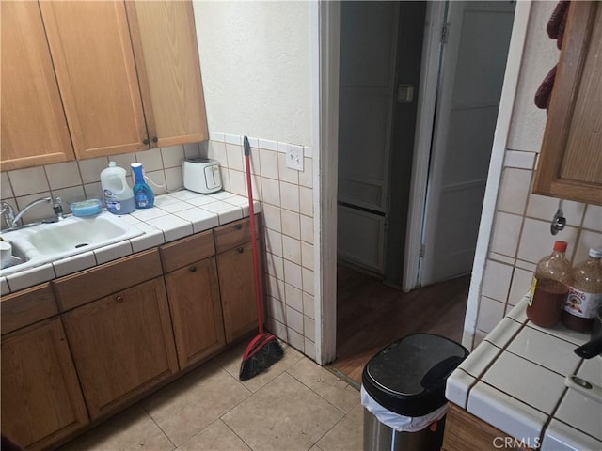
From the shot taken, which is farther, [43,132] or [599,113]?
[43,132]

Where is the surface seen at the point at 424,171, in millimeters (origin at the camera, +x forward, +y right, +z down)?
(2375, 776, -339)

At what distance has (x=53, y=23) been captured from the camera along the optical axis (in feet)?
4.98

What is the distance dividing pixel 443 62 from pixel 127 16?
1.65 metres

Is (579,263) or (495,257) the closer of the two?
(579,263)

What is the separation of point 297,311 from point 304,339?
0.56 feet

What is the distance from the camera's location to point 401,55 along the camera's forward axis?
227cm

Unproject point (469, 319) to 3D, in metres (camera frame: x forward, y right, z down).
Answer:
(1.32, 0.59, 0.33)

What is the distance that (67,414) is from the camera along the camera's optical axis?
1556 mm

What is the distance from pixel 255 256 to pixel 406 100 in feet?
4.32

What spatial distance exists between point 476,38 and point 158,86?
5.99 ft

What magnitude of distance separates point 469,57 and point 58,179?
7.70 ft

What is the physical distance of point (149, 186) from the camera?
204 cm

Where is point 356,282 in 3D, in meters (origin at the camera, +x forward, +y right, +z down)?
(2.84, 0.42, 0.43)

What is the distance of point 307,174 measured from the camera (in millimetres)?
1729

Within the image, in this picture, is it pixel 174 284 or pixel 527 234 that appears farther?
pixel 174 284

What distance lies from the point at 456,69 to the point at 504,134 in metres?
1.36

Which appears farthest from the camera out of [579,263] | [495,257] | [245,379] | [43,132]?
[245,379]

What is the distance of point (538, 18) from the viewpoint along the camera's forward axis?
0.95 m

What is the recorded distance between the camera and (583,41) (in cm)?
71

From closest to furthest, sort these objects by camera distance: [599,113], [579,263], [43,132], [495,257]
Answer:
[599,113] < [579,263] < [495,257] < [43,132]

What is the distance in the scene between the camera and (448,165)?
8.02 ft

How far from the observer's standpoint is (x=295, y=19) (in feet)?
5.05
